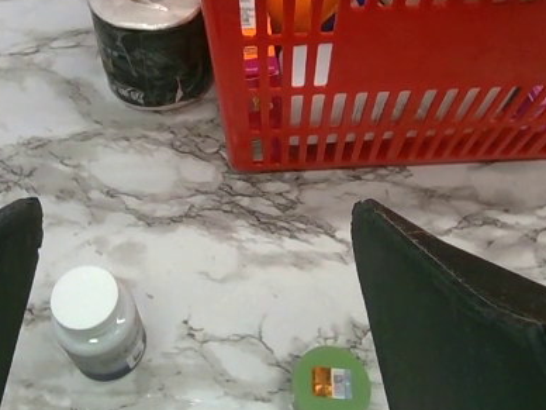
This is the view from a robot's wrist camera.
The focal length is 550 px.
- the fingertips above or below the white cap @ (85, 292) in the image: above
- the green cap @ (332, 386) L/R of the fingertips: right
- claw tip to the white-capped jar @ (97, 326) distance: 0.183 meters
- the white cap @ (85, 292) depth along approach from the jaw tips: 0.054 meters
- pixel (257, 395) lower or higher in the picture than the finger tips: lower
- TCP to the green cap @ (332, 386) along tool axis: 0.022 meters
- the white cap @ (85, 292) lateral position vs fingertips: left by 0.070 meters
